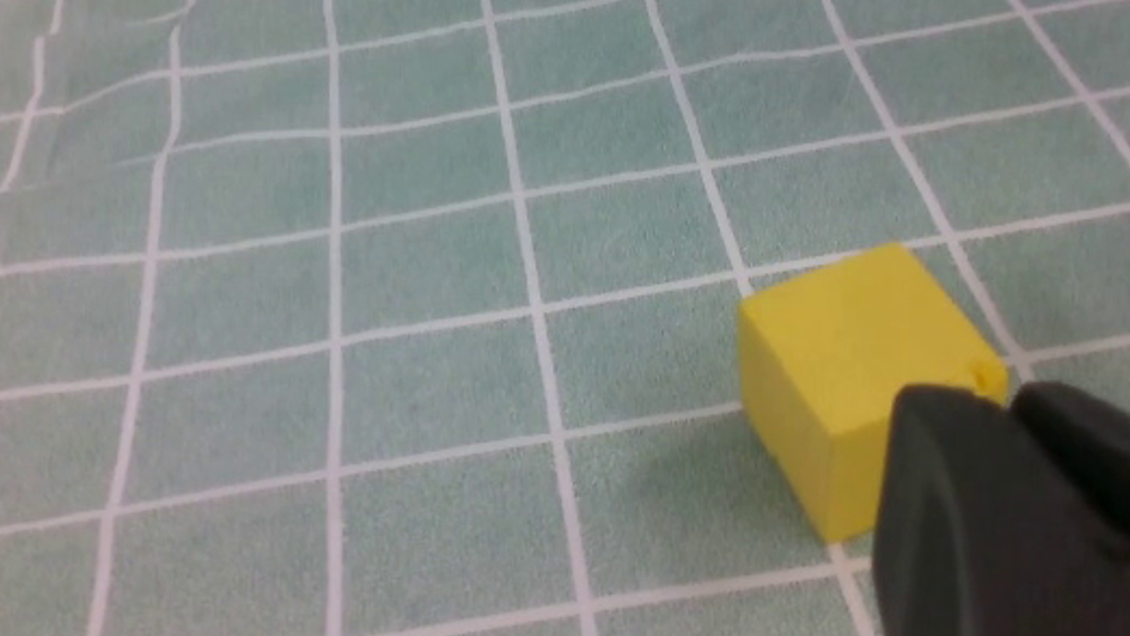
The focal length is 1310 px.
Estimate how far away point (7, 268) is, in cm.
34.2
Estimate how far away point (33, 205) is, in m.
0.360
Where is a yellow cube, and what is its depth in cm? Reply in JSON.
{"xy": [855, 372], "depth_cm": 22.9}
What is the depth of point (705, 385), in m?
0.279
